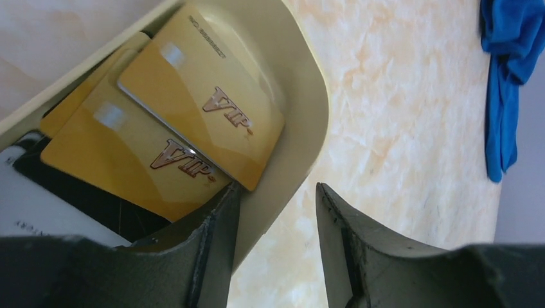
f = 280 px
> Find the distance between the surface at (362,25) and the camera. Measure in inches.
~9.0 in
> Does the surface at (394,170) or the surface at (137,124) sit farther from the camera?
the surface at (394,170)
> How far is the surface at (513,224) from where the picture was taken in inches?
~27.4 in
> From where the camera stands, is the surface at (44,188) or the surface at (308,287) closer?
the surface at (44,188)
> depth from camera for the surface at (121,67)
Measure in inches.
~4.1 in
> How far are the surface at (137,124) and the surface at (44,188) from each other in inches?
~1.4 in
